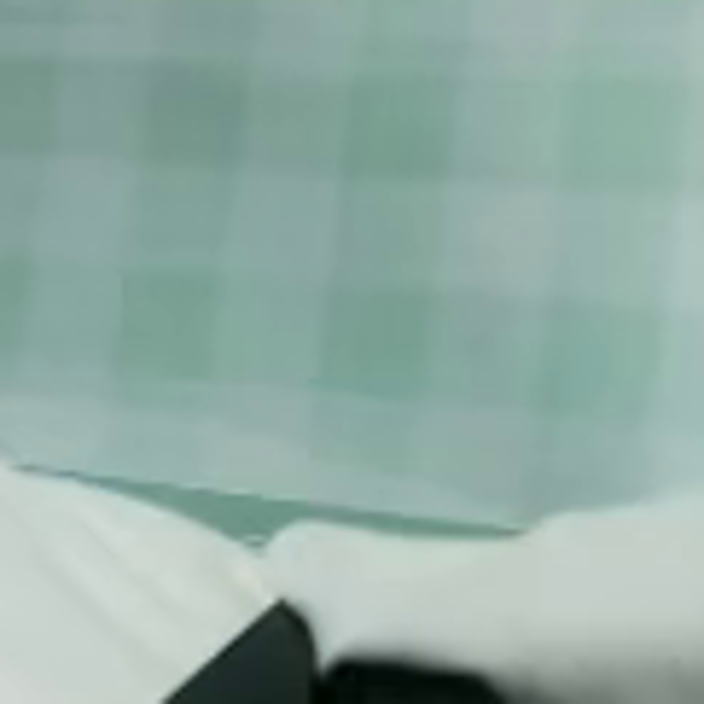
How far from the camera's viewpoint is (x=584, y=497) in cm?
46.2

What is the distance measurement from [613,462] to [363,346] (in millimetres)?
98

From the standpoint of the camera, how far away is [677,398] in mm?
459

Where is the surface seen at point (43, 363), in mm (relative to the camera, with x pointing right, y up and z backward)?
(-119, -5, -512)

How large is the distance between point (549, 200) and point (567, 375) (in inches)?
2.49

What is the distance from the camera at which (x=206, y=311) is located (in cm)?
50.1

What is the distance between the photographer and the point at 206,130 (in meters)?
0.51

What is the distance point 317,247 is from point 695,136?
0.14m

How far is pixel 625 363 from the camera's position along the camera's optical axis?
465 mm

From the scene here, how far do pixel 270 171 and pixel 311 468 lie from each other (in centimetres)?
11.3

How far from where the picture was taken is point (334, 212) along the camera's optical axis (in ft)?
1.63

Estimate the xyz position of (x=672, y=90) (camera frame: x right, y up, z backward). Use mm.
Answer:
(112, 92, -473)

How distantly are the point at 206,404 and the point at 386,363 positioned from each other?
0.07 m

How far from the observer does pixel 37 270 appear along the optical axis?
0.52m

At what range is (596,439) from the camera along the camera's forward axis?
0.46 meters

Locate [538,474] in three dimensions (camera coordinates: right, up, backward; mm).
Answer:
(65, -43, -466)

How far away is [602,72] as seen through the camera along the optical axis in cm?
48.0

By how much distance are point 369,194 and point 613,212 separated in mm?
89
